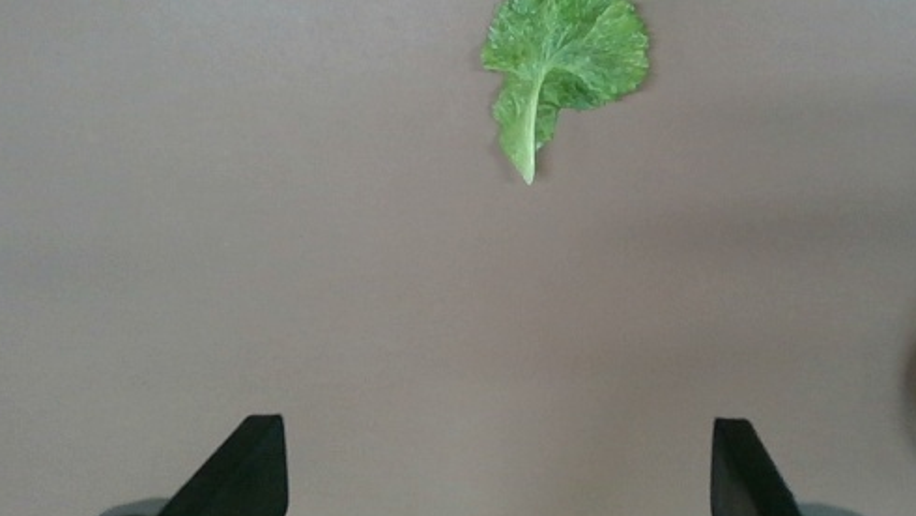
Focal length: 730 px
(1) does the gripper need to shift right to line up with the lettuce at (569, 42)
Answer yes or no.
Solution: Yes.
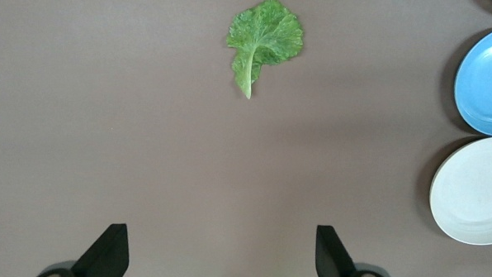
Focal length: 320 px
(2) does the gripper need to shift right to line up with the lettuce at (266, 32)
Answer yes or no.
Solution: Yes.
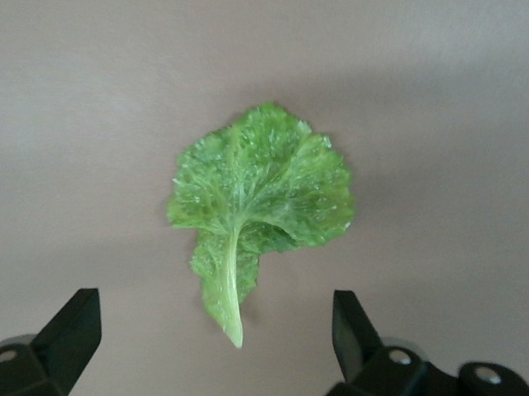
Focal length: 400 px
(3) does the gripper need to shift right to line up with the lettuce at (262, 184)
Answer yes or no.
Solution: Yes.
